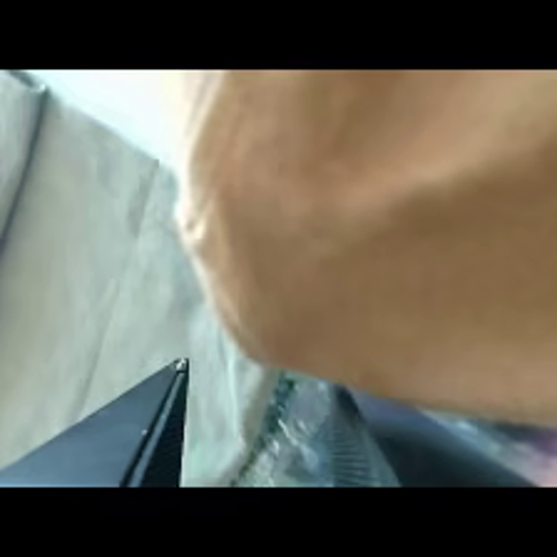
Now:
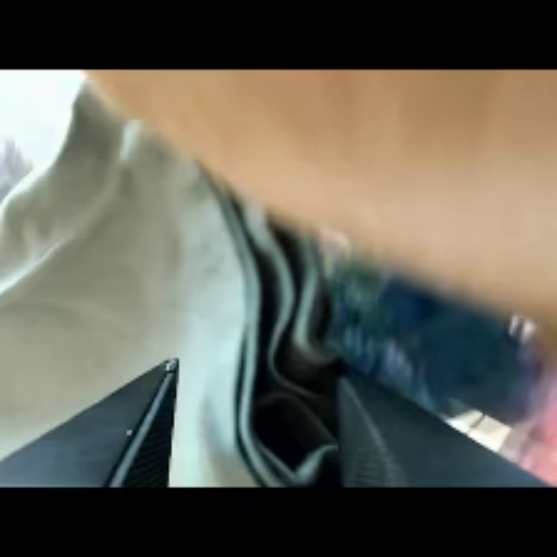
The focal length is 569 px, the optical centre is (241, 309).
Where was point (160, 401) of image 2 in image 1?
on the gripper
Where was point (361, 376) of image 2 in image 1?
on the gripper
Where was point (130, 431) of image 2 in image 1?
on the gripper
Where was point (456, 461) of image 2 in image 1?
on the gripper
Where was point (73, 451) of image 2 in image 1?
on the gripper
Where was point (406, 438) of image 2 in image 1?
on the gripper
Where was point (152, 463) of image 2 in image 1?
on the gripper
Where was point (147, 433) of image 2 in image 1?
on the gripper
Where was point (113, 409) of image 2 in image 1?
on the gripper
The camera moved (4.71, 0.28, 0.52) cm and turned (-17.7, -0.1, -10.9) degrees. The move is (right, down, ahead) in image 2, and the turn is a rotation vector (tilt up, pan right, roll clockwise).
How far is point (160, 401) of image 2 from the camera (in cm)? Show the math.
Same point in image 1: it moves with the camera, so can't triangulate
Estimated depth ≈ 14.0 cm
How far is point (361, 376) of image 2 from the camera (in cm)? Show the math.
Same point in image 1: it moves with the camera, so can't triangulate
Estimated depth ≈ 14.9 cm
